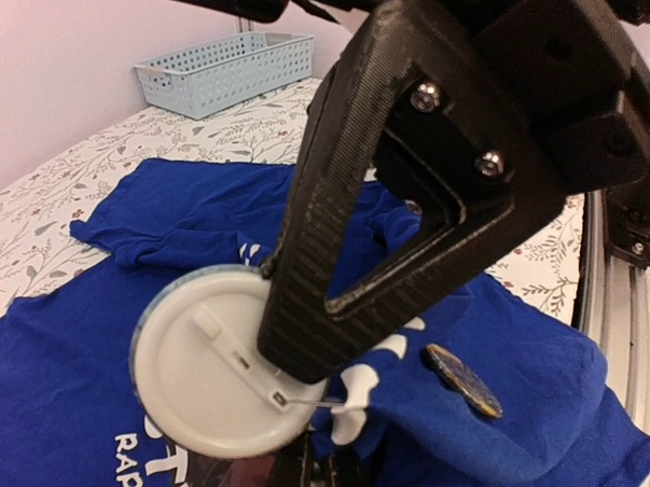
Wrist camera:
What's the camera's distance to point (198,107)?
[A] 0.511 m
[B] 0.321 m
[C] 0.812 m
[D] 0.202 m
A
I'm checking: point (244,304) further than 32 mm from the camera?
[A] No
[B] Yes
B
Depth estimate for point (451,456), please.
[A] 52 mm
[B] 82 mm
B
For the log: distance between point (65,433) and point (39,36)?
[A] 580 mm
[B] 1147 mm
A
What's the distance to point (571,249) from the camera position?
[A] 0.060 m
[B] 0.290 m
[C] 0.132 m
B
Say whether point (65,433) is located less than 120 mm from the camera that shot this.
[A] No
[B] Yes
A
